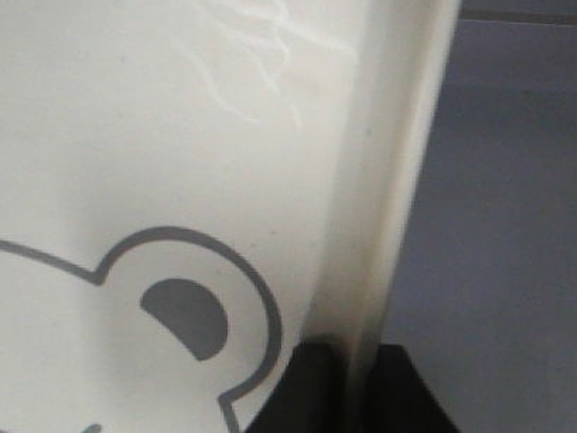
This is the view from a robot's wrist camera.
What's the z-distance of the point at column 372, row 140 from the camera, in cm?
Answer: 11.4
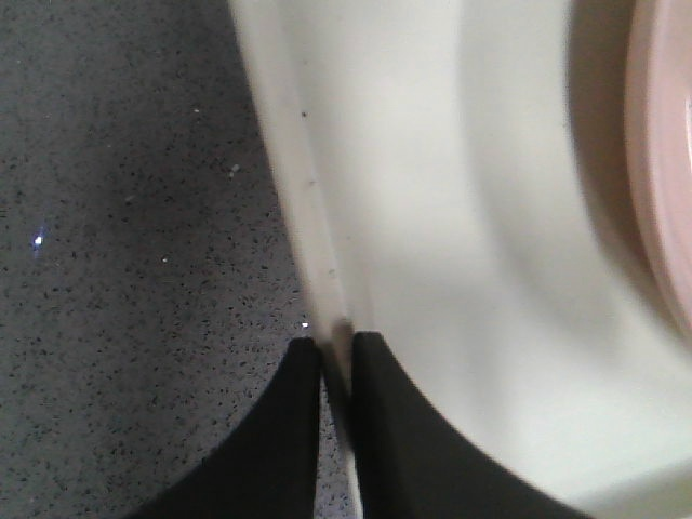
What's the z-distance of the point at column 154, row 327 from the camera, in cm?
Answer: 25.5
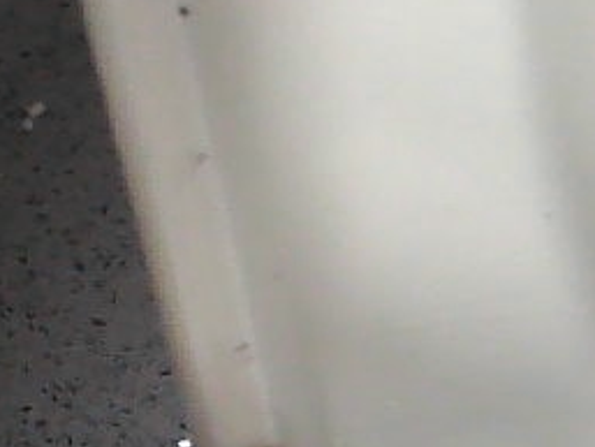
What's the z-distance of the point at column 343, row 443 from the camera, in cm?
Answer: 12.9
